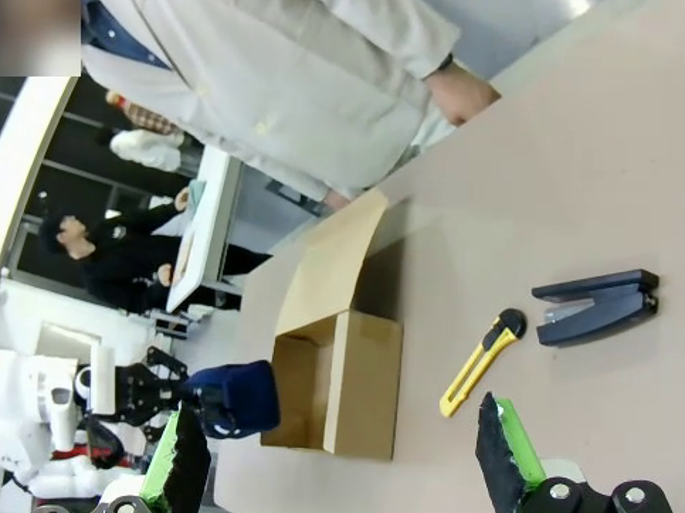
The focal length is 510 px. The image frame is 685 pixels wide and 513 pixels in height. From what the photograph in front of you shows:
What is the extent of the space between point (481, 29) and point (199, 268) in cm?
176.7

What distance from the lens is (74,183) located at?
19.436 ft

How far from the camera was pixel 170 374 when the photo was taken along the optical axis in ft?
2.134

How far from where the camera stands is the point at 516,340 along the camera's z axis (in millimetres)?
503

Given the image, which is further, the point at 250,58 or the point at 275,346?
the point at 275,346

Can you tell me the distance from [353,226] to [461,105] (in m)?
0.249

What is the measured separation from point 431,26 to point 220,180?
154.6 cm

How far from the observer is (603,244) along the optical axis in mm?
436

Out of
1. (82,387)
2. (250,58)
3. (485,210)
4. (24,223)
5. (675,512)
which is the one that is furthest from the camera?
(24,223)

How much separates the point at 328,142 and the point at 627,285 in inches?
23.43

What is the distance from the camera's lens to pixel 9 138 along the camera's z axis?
212.31 inches

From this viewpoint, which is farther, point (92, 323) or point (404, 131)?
point (92, 323)

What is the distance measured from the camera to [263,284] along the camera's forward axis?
4.011ft

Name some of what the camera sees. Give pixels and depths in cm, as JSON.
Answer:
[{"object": "box", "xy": [333, 386], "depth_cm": 61.6}]

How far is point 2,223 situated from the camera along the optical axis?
5.222 metres

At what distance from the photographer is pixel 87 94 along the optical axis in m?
5.924

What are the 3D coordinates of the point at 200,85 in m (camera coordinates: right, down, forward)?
(-0.230, -0.279, 0.789)

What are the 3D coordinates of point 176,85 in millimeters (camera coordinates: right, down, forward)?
(-280, -291, 814)
